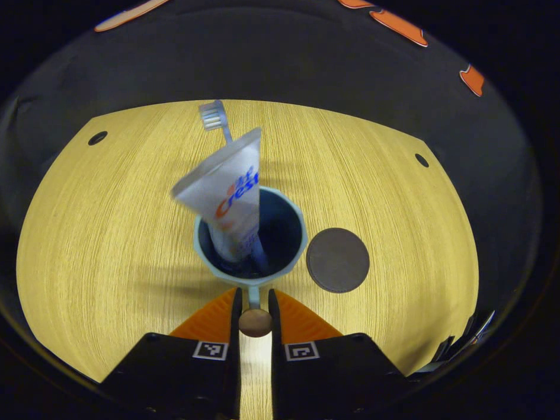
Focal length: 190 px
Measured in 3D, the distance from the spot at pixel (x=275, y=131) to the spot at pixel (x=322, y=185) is 15 centimeters.
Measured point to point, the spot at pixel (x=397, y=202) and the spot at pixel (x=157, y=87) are 60 centimeters apart.
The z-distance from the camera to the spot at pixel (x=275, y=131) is 34 centimeters.
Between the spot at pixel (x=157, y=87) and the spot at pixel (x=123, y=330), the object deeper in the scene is the spot at pixel (x=157, y=87).
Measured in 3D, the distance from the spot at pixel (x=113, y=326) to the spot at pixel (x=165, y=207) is 21 centimeters.
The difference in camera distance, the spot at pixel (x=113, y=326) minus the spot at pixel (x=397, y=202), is -19 centimeters.
